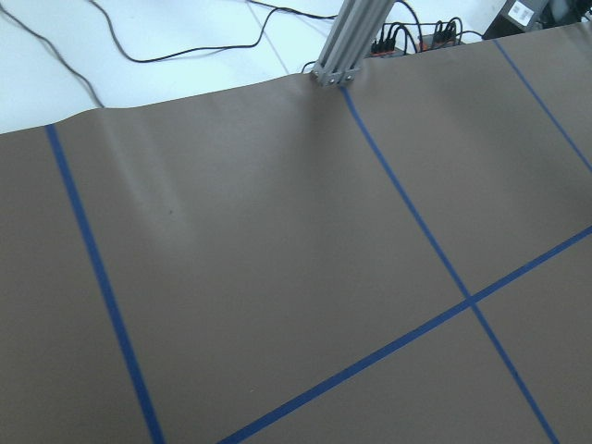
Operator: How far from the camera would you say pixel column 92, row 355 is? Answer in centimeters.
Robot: Its depth is about 41.2 centimeters.
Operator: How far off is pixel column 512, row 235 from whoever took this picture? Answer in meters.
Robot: 0.636 meters, roughly.
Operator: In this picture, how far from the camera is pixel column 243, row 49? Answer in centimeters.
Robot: Around 78.7 centimeters.
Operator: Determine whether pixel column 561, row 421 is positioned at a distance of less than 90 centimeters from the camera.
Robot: Yes.
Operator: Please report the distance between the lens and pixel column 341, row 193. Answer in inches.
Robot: Around 22.8 inches.
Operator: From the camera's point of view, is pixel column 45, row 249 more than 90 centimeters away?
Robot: No.
